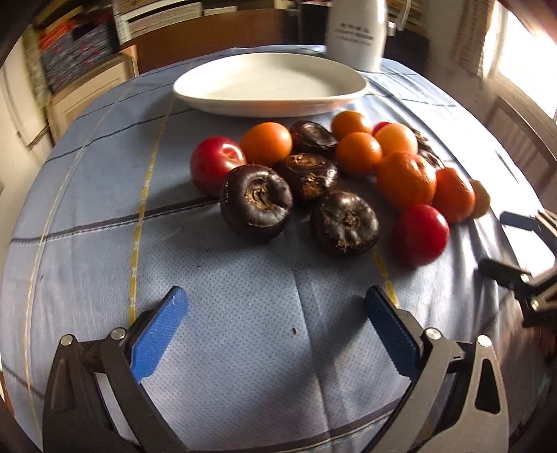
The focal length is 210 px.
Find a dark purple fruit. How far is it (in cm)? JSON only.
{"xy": [256, 199], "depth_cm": 11.8}
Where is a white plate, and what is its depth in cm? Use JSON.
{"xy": [261, 85], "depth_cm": 25.5}
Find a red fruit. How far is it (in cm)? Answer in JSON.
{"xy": [420, 231], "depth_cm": 10.2}
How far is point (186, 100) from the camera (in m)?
0.174
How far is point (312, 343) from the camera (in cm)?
9.9
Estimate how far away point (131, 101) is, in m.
0.281
